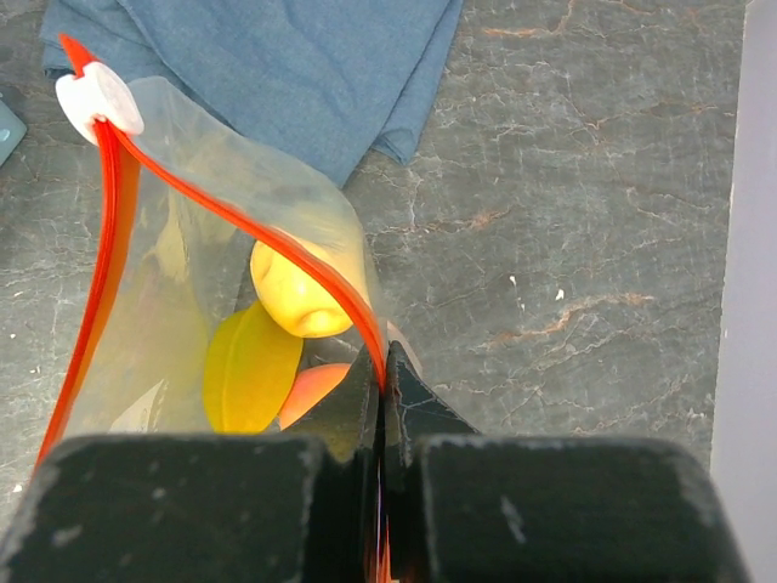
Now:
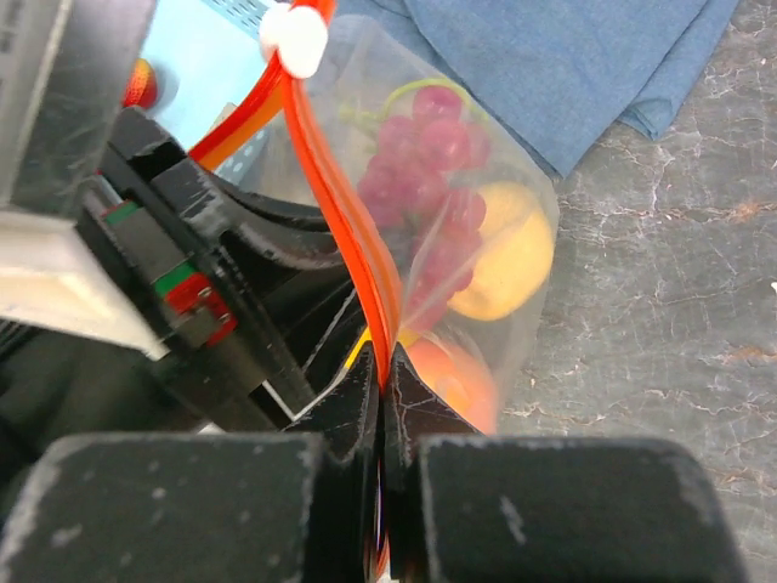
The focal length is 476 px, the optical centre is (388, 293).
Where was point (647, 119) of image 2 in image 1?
[396, 147]
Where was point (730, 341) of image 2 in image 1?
[489, 330]
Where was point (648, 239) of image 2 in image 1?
[414, 252]
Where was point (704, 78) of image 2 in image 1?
[434, 111]
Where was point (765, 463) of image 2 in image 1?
[529, 424]
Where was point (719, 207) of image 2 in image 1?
[463, 218]
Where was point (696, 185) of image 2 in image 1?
[443, 201]
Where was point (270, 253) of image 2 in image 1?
moved
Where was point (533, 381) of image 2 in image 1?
hidden
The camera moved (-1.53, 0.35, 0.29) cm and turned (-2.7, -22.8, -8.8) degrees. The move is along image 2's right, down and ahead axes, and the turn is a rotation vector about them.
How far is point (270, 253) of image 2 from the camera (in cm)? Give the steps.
In image 1: it moved, so can't triangulate
Depth by eye ≈ 10.9 cm
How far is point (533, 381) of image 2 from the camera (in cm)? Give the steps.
In image 1: hidden, so can't triangulate
Depth by eye ≈ 34.4 cm
